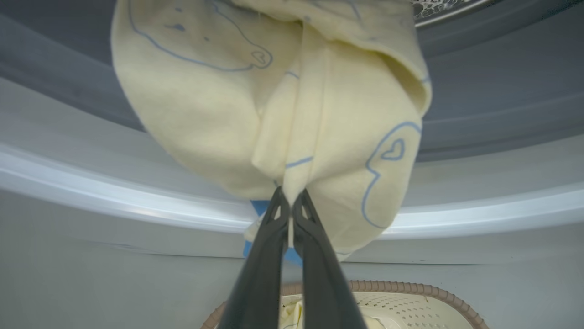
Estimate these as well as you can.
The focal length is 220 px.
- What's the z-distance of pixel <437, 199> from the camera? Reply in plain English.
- The camera is 152 mm from pixel <437, 199>.
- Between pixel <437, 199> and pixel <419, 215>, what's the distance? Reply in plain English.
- Straight line: 17 mm.
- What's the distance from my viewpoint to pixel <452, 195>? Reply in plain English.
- Looks like 148 mm.
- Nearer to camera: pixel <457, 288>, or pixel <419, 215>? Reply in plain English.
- Pixel <419, 215> is nearer the lens.
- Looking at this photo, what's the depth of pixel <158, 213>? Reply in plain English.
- Maybe 149 mm.
